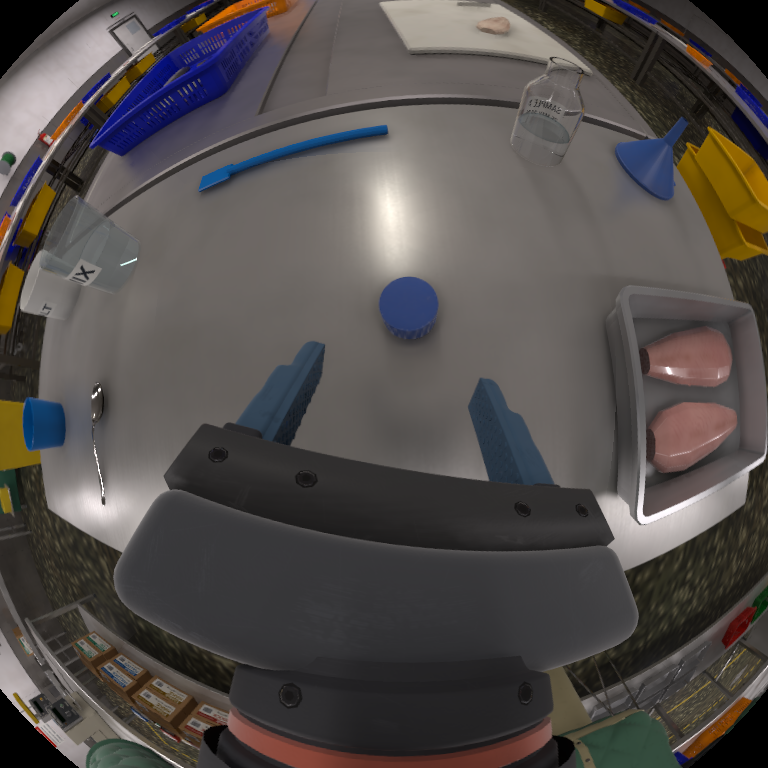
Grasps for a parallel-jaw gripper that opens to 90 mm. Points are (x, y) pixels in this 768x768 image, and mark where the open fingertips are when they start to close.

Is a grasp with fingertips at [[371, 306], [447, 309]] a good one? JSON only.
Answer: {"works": true}

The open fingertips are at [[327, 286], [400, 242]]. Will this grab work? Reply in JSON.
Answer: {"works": false, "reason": "misses"}

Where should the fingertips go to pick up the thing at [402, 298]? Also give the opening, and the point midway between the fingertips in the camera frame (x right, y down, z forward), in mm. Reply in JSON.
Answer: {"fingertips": [[369, 315], [448, 309]], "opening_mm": 68, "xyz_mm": [21, -61, 245]}

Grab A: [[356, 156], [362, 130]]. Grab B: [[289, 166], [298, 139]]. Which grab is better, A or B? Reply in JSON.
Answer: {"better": "B", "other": "off_balance"}

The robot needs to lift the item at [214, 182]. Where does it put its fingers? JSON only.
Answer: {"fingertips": [[253, 177], [272, 148]]}

